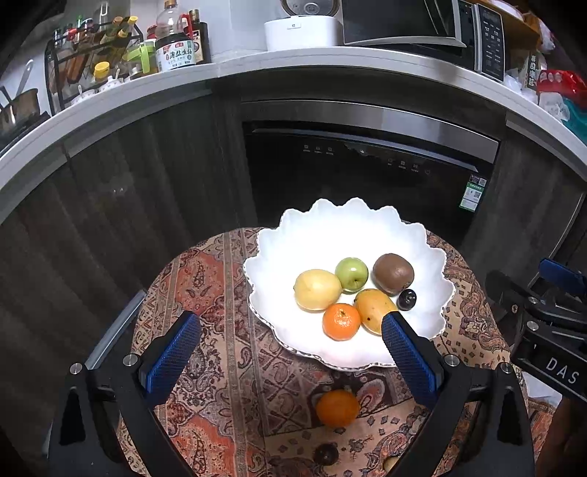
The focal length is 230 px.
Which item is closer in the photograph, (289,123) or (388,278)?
(388,278)

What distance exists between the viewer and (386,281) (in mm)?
294

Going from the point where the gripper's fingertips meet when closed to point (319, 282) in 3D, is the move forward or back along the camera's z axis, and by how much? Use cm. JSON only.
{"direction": "forward", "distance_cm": 14.8}

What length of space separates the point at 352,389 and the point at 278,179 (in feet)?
1.673

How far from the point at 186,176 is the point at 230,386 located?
43.1cm

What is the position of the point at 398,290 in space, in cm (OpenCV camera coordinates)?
(15.2, 5.8, 28.8)

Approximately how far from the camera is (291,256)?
35.4 centimetres

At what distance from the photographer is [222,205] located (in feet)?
1.988

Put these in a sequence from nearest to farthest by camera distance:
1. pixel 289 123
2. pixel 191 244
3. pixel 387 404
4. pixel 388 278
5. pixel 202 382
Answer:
1. pixel 387 404
2. pixel 202 382
3. pixel 388 278
4. pixel 289 123
5. pixel 191 244

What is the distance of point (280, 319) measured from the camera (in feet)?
0.895

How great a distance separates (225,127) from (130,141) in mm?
272

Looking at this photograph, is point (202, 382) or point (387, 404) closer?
point (387, 404)

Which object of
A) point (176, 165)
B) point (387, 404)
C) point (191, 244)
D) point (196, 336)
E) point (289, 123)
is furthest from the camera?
point (191, 244)

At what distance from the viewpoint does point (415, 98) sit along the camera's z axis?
0.302m

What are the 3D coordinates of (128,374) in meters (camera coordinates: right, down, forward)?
(-0.057, 0.044, 0.055)

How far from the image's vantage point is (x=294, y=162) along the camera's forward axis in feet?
1.708

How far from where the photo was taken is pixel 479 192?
34.8 cm

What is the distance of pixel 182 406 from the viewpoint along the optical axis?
21.1cm

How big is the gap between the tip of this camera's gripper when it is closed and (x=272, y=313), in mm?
147

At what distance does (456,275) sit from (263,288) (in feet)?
1.106

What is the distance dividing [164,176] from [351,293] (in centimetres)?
41.8

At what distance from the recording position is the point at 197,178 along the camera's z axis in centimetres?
48.9

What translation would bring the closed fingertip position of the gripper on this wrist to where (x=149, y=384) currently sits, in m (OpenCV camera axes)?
(-0.048, 0.012, -0.074)

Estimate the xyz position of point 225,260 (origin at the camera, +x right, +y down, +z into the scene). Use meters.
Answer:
(-0.116, 0.020, 0.393)

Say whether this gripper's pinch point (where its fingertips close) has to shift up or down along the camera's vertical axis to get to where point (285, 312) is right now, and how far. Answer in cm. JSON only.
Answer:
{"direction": "down", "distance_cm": 5.0}

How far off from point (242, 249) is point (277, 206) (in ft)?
0.889

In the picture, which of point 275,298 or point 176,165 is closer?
point 275,298
